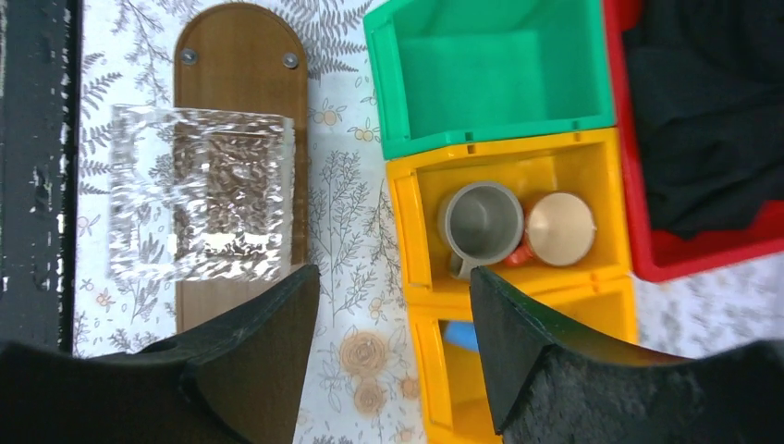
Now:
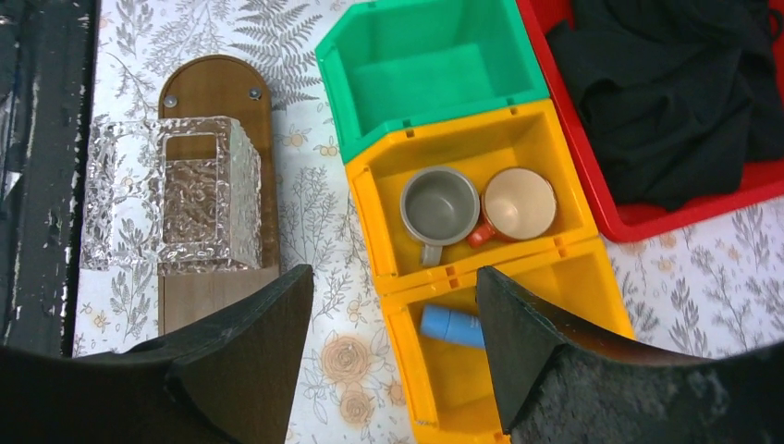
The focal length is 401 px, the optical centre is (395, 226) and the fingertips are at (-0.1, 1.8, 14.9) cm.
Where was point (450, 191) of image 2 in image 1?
[494, 208]
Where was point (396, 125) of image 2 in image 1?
[457, 137]
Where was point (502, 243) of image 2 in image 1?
[538, 269]
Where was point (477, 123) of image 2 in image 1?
[539, 146]
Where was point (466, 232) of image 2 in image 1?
[505, 253]
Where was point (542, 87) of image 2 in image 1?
[609, 112]
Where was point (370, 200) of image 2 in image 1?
[412, 206]
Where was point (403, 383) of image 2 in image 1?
[420, 383]
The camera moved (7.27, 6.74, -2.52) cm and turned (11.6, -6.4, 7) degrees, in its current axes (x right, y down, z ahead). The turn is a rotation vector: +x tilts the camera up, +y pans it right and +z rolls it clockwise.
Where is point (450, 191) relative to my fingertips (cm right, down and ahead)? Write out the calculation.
In image 1: (494, 208)
Lens distortion: small
Without the rotation = (494, 208) rotated by (-11.6, 6.4, -7) degrees = (546, 275)
Shift in x = 546 - 450 = 96 px
Pixels from centre = 546 - 395 = 151 px
Depth = (focal length * move right - pixels from centre * move ahead) / shift = (401 * 7.27 - 151 * (-2.52)) / 96 = (2915.27 - (-380.52)) / 96 = 3295.79 / 96 = 34.3 cm
Right of the camera = (x - centre x) * depth / focal length = (450 - 395) * 34.3 / 401 = 4.7 cm
Down from the camera = (y - centre y) * depth / focal length = (191 - 226) * 34.3 / 401 = -3.0 cm
From the fingertips = (right, down, depth) - fingertips = (4.7, -3.0, 34.3) - (-0.1, 1.8, 14.9) = (4.8, -4.8, 19.4) cm
If I closed now, would that point be between the fingertips? no
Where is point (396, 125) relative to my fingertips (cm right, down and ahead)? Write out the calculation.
In image 1: (457, 137)
Lens distortion: small
Without the rotation = (457, 137) rotated by (-11.6, 6.4, -7) degrees = (495, 209)
Shift in x = 495 - 396 = 99 px
Pixels from centre = 495 - 395 = 100 px
Depth = (focal length * move right - pixels from centre * move ahead) / shift = (401 * 7.27 - 100 * (-2.52)) / 99 = (2915.27 - (-252)) / 99 = 3167.27 / 99 = 32.0 cm
Right of the camera = (x - centre x) * depth / focal length = (396 - 395) * 32.0 / 401 = 0.1 cm
Down from the camera = (y - centre y) * depth / focal length = (125 - 226) * 32.0 / 401 = -8.1 cm
From the fingertips = (right, down, depth) - fingertips = (0.1, -8.1, 32.0) - (-0.1, 1.8, 14.9) = (0.2, -9.9, 17.1) cm
If I closed now, would that point be between the fingertips? no
